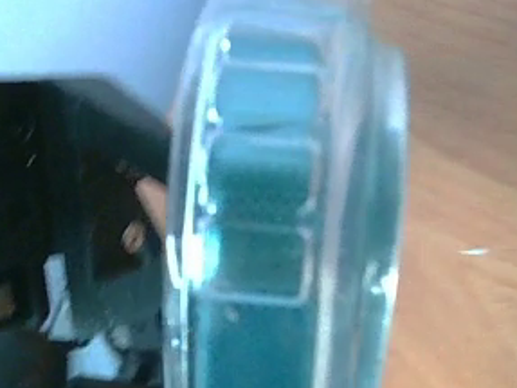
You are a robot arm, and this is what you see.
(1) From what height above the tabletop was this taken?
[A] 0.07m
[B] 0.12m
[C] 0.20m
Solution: C
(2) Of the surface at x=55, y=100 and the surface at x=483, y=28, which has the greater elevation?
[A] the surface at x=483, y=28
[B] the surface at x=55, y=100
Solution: B
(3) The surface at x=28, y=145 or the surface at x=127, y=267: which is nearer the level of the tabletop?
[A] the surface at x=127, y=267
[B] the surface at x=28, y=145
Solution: A
